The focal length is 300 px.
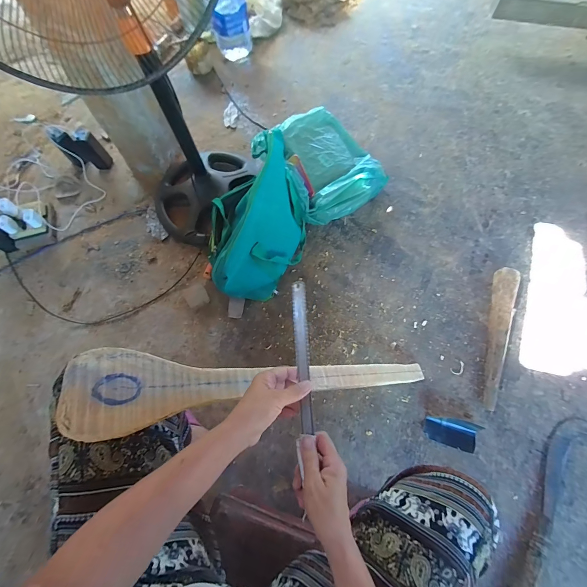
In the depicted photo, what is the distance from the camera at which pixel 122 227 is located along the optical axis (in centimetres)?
105.1

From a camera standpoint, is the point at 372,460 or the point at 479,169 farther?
the point at 479,169

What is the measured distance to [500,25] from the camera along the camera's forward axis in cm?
140.8

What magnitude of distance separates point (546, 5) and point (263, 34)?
1.185m

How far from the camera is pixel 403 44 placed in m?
1.386

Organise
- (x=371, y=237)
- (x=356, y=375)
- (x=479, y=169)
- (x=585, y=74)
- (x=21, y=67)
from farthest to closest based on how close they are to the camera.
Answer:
(x=21, y=67), (x=585, y=74), (x=479, y=169), (x=371, y=237), (x=356, y=375)

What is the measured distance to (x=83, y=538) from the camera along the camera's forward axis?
0.944 feet

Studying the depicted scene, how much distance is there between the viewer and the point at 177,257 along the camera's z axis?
0.994 meters

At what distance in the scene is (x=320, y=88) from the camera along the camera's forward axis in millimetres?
1279

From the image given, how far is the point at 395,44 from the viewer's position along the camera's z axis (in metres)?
1.383

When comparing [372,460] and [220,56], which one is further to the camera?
[220,56]

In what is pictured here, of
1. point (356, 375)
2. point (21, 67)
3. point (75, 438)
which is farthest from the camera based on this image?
point (21, 67)

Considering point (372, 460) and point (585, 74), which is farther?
point (585, 74)

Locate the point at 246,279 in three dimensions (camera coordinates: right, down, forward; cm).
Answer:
(-11.9, -3.6, 75.1)

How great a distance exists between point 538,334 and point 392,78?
3.839 ft

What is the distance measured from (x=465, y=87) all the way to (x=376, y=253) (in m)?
0.943

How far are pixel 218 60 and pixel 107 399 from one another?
1.537 metres

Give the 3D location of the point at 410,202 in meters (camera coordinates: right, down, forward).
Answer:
(0.407, -0.316, 1.037)

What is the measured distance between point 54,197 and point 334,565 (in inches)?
55.63

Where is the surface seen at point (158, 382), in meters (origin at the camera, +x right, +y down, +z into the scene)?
(-0.199, 0.131, 0.439)

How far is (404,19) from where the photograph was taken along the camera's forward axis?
1.471 metres

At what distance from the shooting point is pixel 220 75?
4.376 ft

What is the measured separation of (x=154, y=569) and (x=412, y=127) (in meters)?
1.449
